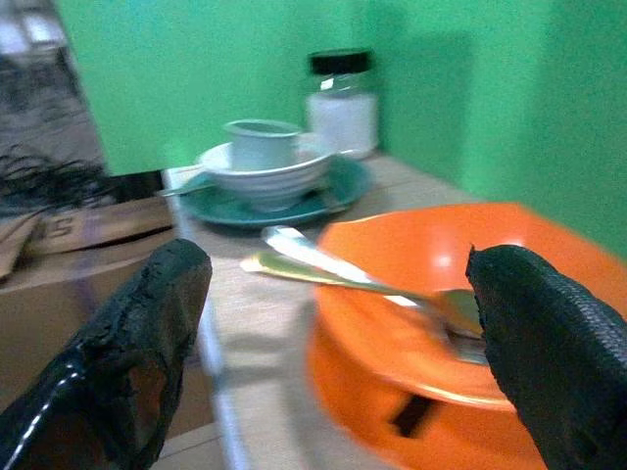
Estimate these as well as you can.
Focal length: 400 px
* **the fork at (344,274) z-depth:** 10.2 inches.
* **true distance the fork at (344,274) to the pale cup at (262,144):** 8.4 inches.
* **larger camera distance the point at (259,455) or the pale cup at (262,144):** The pale cup at (262,144).
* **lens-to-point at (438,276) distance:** 11.3 inches.
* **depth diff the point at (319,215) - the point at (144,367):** 13.5 inches.
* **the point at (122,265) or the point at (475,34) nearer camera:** The point at (475,34).
